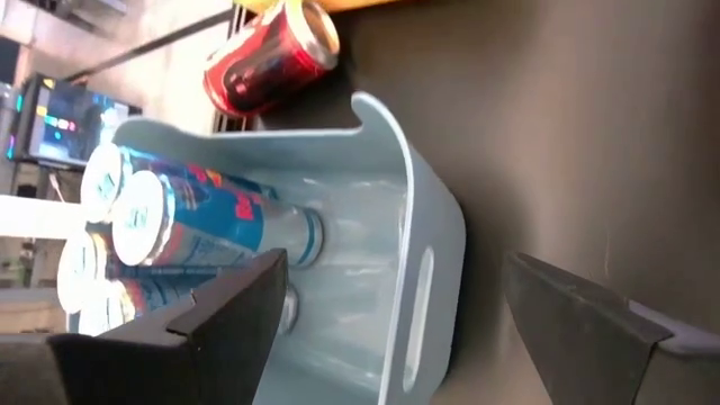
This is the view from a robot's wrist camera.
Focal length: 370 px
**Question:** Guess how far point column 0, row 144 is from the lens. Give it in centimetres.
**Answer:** 209.2 centimetres

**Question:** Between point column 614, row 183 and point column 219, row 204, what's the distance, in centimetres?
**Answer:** 23.0 centimetres

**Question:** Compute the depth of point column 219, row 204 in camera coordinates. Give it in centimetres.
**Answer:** 22.5 centimetres

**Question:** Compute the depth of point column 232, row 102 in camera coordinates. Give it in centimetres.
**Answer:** 32.2 centimetres

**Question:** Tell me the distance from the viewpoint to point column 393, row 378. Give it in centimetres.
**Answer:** 13.2 centimetres

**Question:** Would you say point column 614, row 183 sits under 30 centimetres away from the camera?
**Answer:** yes

